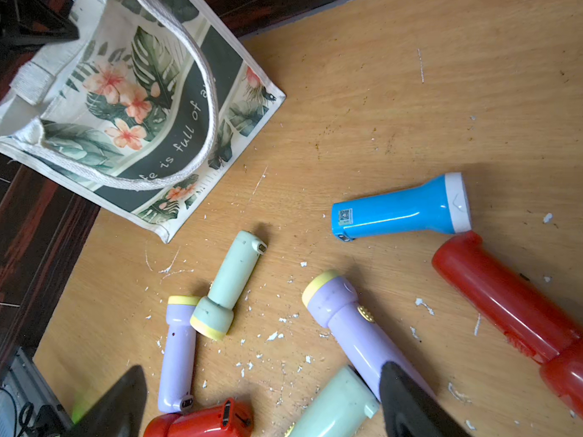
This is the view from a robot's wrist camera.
Fingertips to the lilac flashlight seen at <351, 326>: how far? 167 millimetres
